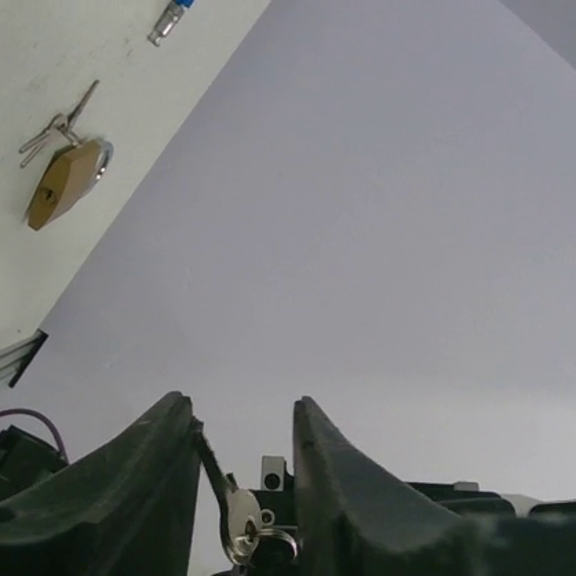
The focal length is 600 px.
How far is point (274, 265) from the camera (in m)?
0.84
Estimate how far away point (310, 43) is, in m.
0.79
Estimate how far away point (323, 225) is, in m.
0.84
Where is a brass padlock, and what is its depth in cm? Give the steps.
Position in the image: (76, 171)
Edges: (29, 226), (99, 140)
Size in pixels = √((99 - 29)² + (226 - 140)²) = 111 px
True size ≈ 8.5 cm
Depth = focal length × true size / size in pixels = 600 × 8.5 / 111 = 45.9 cm
